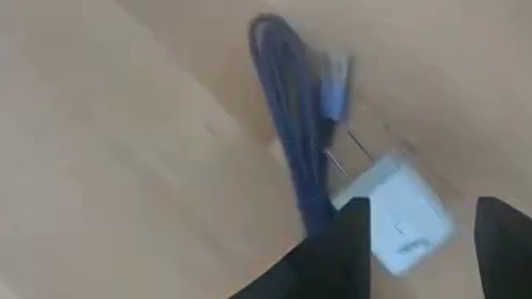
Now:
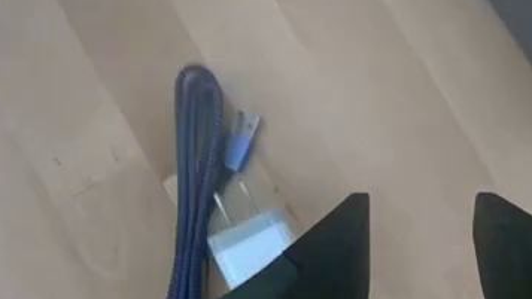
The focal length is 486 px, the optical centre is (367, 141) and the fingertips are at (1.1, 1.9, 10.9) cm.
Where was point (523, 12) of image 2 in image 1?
out of view
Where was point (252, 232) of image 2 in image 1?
[377, 182]
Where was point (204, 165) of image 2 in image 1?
[302, 122]
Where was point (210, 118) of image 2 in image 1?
[295, 70]
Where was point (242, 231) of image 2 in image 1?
[365, 182]
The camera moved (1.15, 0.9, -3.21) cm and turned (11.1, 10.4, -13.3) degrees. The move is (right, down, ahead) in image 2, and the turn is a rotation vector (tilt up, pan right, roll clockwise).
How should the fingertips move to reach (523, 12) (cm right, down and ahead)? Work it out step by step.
Match in image 1: out of view, so can't triangulate
Depth by eye: about 24.6 cm
Right of the camera = (x - centre x) * depth / focal length = (523 - 367) * 24.6 / 486 = 7.9 cm
Down from the camera = (y - centre y) * depth / focal length = (12 - 141) * 24.6 / 486 = -6.5 cm
From the fingertips = (right, down, depth) - fingertips = (7.9, -6.5, 24.6) - (1.1, 1.9, 10.9) = (6.8, -8.4, 13.7) cm
Between the fingers? no
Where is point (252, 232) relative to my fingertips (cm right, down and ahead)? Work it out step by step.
Match in image 1: (377, 182)
Lens distortion: small
Corrected for the turn = (377, 182) rotated by (-11.1, -10.4, 13.3) degrees = (266, 271)
Parallax in y = 271 - 232 = 39 px
Pixels from centre = 271 - 141 = 130 px
Depth = (focal length * move down - pixels from centre * move ahead) / parallax = (486 * 0.9 - 130 * (-3.21)) / 39 = (437.4 - (-417.3)) / 39 = 854.7 / 39 = 21.9 cm
Right of the camera = (x - centre x) * depth / focal length = (252 - 367) * 21.9 / 486 = -5.2 cm
Down from the camera = (y - centre y) * depth / focal length = (232 - 141) * 21.9 / 486 = 4.1 cm
From the fingertips = (right, down, depth) - fingertips = (-5.2, 4.1, 21.9) - (1.1, 1.9, 10.9) = (-6.3, 2.2, 11.0) cm
Between the fingers? no
